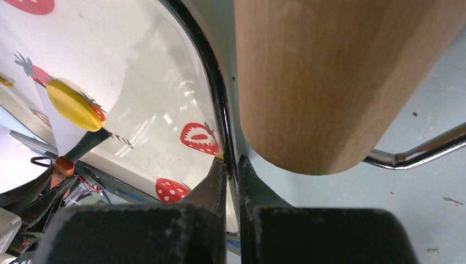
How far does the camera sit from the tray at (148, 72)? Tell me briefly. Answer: The tray at (148, 72) sits about 12.9cm away.
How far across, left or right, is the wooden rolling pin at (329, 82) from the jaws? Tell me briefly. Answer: Just about 1.6cm to the right.
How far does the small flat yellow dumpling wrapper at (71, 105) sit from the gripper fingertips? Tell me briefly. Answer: Looks like 15.3cm.
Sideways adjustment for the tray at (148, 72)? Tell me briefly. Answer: Roughly 4.7cm to the left for the tray at (148, 72).
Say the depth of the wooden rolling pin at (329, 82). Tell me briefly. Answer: The wooden rolling pin at (329, 82) sits about 3.9cm away.
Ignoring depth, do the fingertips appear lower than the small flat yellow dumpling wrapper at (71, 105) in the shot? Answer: Yes.
